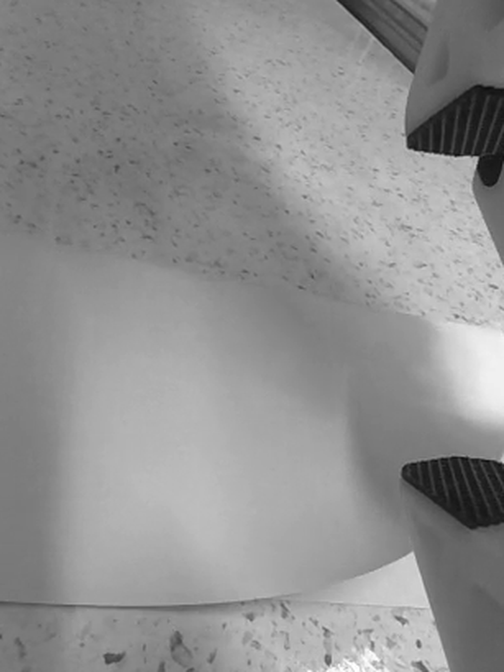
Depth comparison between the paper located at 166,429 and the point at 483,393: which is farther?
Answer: point at 483,393
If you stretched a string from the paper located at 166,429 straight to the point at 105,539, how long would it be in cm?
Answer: 3.2
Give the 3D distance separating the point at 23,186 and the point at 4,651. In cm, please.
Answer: 14.6
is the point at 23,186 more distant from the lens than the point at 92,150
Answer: nope
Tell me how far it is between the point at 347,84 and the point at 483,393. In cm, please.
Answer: 24.9
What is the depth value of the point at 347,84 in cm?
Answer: 38.4
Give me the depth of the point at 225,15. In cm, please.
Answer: 41.5
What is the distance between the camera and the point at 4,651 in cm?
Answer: 10.5
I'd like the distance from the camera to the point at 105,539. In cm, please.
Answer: 12.5
